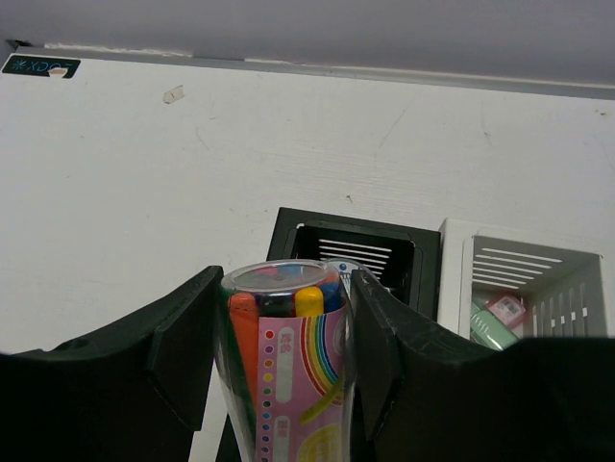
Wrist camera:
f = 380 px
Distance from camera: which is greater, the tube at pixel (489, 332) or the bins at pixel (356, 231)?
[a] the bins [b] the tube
[b]
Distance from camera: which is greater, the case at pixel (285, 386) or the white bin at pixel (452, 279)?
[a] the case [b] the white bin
[b]
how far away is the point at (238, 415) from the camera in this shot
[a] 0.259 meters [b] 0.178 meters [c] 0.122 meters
[c]
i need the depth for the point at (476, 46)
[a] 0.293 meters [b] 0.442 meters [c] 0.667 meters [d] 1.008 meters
[b]
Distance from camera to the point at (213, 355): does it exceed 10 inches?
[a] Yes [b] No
[b]
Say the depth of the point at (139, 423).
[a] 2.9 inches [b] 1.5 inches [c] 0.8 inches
[a]
